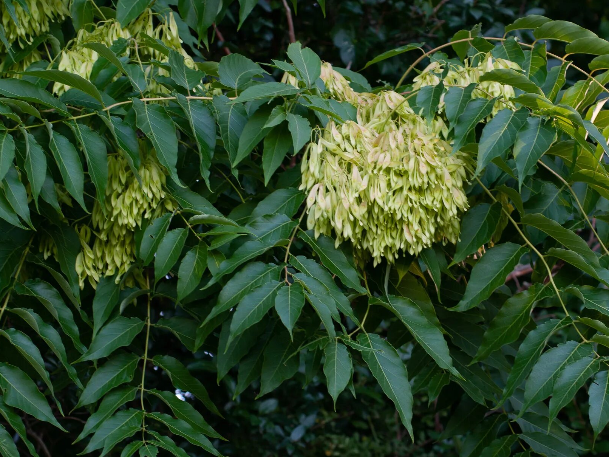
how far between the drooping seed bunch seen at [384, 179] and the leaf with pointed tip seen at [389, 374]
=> 17.4 cm
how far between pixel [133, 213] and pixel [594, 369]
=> 44.3 cm
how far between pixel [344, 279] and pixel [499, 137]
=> 18.9 cm
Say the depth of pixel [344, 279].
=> 114.5 cm
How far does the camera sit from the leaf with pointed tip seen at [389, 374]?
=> 113.4 cm
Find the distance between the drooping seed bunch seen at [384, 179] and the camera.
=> 112.9 cm
